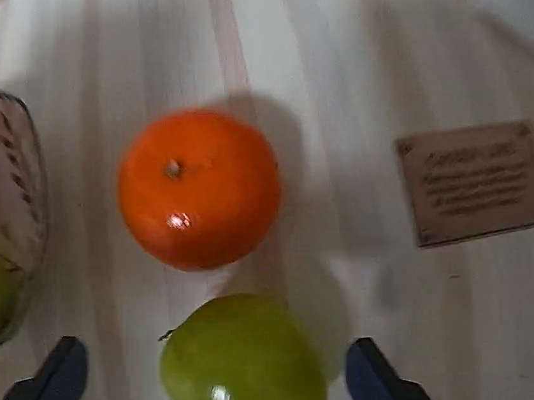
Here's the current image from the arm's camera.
### Suppose an object were set at the exact midpoint of the brown card near (474, 180) and the small orange near (198, 180). Would it show up left of the brown card near (474, 180) in the image?
yes

### In a swap of the brown card near (474, 180) and the small orange near (198, 180), is the small orange near (198, 180)'s trip across the image toward the right or left?
right

